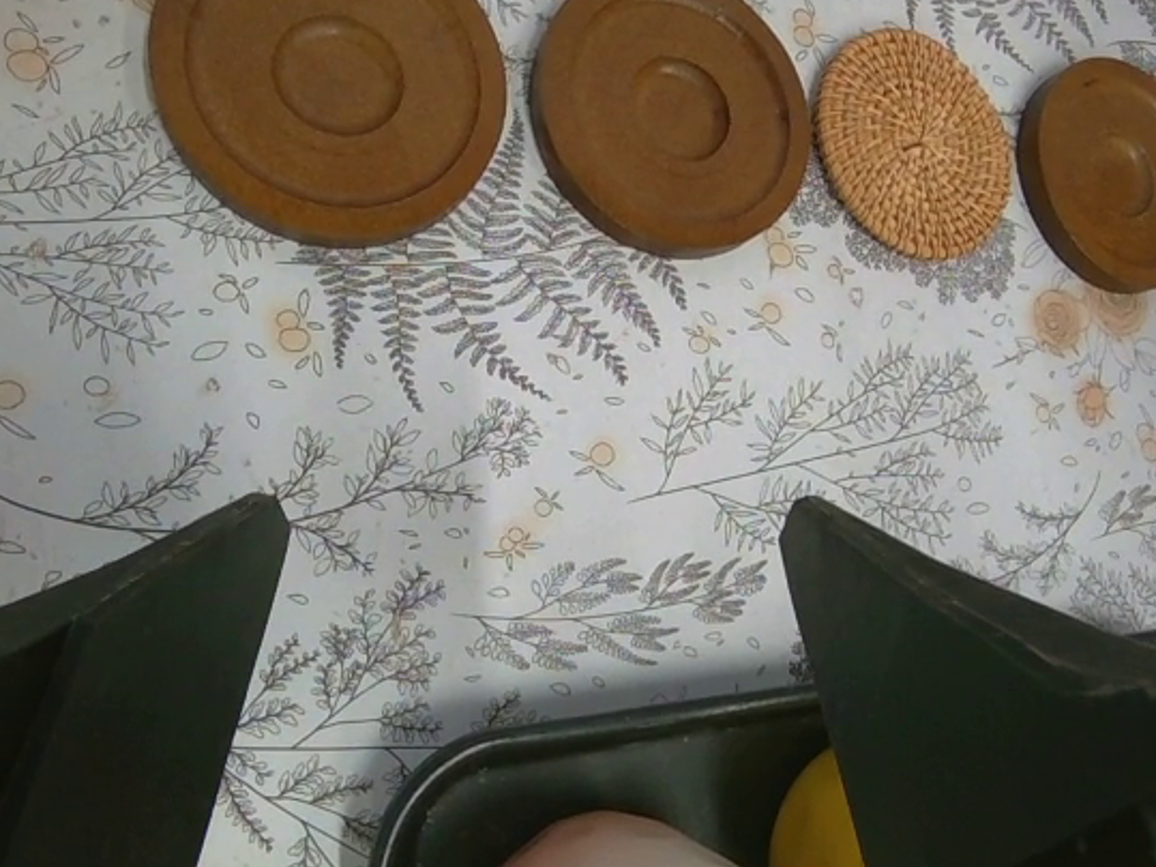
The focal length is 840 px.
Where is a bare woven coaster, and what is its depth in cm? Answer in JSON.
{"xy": [912, 131], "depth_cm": 34.1}
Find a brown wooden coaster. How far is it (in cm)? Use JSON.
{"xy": [1112, 153], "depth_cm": 37.7}
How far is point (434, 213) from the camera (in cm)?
26.4
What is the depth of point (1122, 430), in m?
0.364
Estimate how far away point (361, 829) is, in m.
0.240
